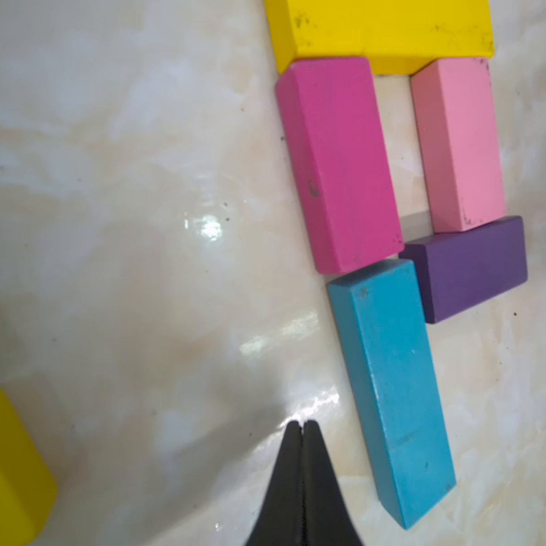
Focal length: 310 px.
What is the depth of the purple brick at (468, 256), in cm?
12.1
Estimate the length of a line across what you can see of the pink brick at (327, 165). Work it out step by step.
Real size ≈ 3.1 cm
Edge pixels: (293, 172), (386, 154)
Apparent size = √((386 - 293)² + (172 - 154)²) = 95 px
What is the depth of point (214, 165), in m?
0.092
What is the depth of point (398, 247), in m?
0.105
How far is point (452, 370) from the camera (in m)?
0.140
